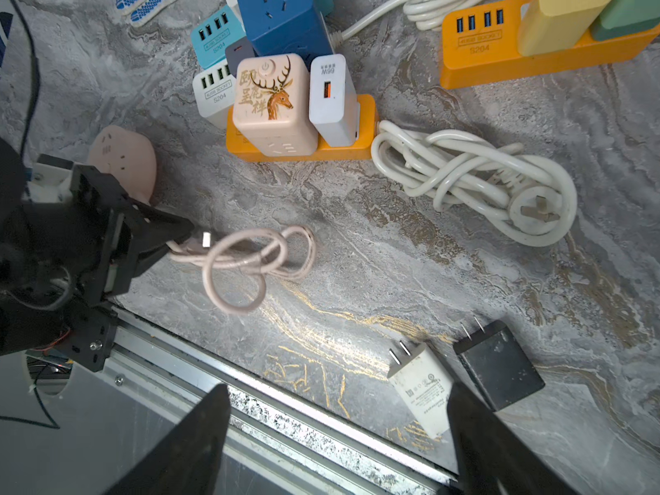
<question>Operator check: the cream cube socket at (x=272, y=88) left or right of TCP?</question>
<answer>left</answer>
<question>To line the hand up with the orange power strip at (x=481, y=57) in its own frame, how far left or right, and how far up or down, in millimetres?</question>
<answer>right 118mm, then up 115mm</answer>
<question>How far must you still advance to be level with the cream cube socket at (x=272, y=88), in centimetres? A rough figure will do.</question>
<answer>approx. 18cm</answer>
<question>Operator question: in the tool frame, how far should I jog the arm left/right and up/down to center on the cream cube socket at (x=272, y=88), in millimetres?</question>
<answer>left 57mm, then up 92mm</answer>
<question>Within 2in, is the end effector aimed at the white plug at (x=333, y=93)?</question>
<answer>no</answer>
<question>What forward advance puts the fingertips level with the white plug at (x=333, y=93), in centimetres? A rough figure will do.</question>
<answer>approx. 18cm</answer>
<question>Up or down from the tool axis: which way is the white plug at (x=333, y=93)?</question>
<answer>up</answer>
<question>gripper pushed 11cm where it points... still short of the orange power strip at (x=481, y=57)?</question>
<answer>yes</answer>
